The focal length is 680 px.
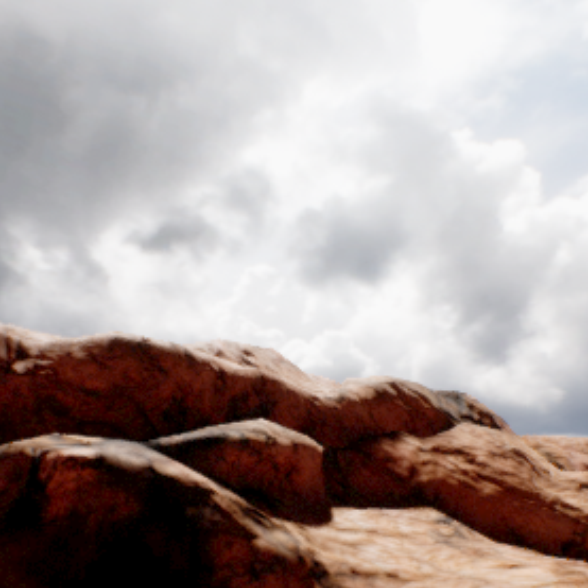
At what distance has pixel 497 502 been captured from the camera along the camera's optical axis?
27753 millimetres

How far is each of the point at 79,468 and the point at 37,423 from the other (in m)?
6.45

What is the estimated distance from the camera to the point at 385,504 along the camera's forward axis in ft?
84.7

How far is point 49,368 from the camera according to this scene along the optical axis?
24640 millimetres

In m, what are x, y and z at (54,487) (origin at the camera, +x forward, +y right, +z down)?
(18.11, -6.68, 5.46)

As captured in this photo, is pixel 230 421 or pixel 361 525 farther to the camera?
pixel 230 421

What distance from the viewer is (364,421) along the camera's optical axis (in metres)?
29.8

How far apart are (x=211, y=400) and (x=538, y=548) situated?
14.8 metres

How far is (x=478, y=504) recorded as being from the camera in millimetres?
27315

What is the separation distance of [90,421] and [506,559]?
15187mm

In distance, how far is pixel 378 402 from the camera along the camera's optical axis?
31.1m

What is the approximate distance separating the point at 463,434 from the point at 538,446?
366 inches

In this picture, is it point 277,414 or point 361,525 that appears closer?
point 361,525

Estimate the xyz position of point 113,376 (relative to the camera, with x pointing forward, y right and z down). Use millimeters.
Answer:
(24611, -6582, 3216)

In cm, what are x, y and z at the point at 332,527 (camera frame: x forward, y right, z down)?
(2164, 130, 791)

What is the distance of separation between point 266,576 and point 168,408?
8.85m

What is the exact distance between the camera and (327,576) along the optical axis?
59.5 ft

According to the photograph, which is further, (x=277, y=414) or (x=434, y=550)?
(x=277, y=414)

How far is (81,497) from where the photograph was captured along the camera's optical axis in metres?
18.1

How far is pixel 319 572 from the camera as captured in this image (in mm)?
18226

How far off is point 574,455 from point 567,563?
20.4 metres
